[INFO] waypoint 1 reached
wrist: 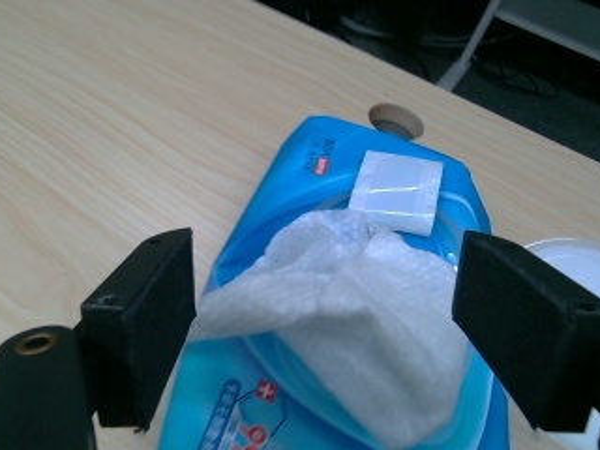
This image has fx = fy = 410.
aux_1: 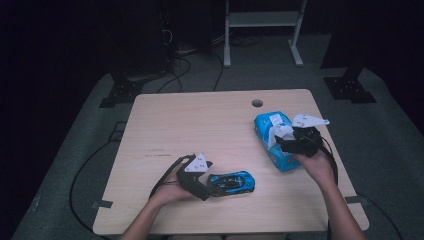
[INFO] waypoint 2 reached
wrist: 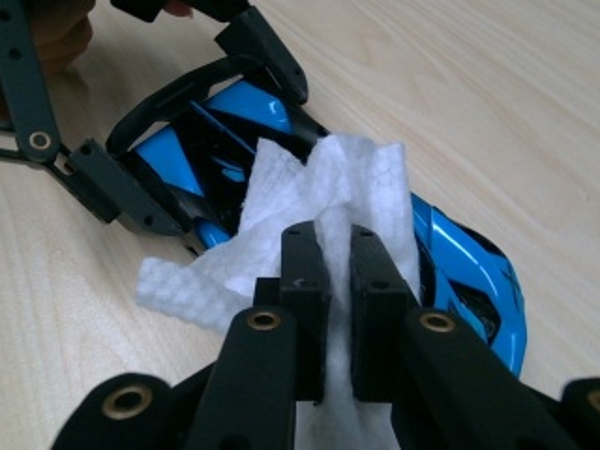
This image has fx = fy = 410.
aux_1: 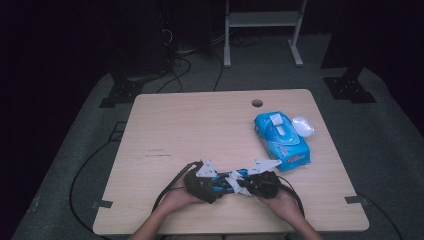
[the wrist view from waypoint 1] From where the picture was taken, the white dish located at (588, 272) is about 10.7 inches away.
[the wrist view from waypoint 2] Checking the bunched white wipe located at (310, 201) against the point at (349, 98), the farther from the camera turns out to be the point at (349, 98).
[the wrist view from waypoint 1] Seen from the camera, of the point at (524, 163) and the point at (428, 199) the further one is the point at (524, 163).
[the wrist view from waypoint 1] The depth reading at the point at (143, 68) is 13.3 inches.
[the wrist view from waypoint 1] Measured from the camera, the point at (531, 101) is 62.2 inches away.
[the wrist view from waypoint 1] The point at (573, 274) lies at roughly 10.6 inches from the camera.
